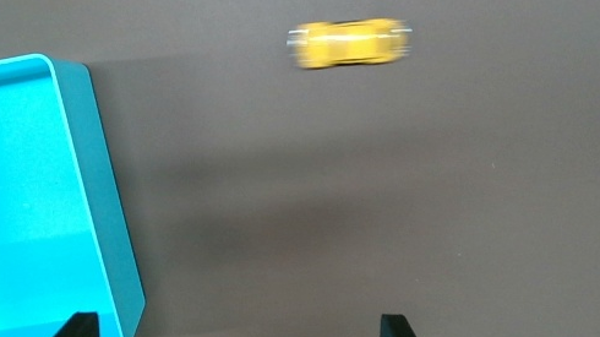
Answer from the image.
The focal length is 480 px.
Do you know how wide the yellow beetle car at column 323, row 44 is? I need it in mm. Around 45 millimeters
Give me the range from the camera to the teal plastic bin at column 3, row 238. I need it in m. Around 0.565 meters
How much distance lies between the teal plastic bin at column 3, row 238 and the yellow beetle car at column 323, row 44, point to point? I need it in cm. Around 44.1 centimeters
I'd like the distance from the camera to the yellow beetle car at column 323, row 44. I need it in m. Around 0.517 meters
